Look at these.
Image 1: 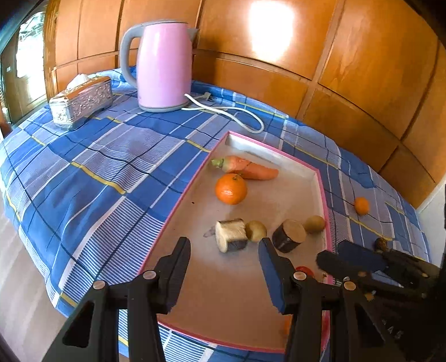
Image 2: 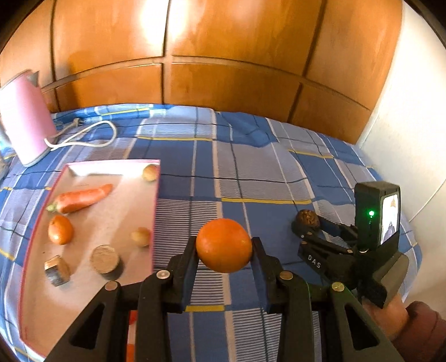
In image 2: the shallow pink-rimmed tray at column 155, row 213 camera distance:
8.0 inches
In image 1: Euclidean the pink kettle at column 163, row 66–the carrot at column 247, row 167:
12.0 inches
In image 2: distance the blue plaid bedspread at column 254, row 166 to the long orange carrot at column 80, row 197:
11.7 inches
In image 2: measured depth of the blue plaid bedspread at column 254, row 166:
12.9 inches
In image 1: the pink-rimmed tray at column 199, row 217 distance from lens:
7.9 inches
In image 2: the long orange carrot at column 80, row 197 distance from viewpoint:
7.4 inches
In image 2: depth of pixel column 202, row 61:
14.7 inches
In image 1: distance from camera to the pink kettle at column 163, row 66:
12.6 inches
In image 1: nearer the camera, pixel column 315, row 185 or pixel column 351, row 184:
pixel column 315, row 185
